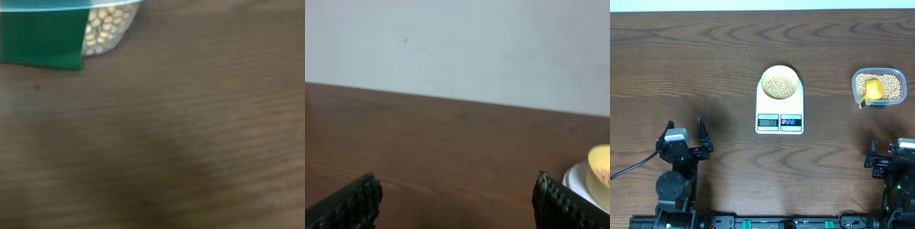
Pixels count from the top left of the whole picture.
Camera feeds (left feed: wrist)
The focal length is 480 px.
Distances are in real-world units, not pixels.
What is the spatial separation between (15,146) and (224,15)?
17.9 centimetres

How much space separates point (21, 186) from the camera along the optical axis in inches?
9.34

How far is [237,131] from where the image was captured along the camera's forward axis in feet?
0.953

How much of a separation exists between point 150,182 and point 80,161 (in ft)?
0.122

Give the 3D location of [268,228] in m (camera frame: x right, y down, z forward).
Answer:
(0.055, 0.055, 0.259)

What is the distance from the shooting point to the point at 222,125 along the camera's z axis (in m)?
0.291

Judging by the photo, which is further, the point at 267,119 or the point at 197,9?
the point at 197,9

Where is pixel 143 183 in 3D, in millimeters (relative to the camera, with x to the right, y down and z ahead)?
(-6, 35, 256)

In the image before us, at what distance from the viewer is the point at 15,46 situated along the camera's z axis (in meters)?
0.261

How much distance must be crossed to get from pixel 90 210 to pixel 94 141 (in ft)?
0.128

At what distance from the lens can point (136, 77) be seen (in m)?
0.297

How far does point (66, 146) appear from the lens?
257 mm

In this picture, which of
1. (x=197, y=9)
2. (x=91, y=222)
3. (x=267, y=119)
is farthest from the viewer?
(x=197, y=9)

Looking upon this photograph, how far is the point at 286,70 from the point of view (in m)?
0.329

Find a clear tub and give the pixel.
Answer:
(125, 17)

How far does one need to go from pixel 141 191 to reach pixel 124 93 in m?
0.063

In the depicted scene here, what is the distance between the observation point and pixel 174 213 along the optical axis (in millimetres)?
251

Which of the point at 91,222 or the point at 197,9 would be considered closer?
the point at 91,222
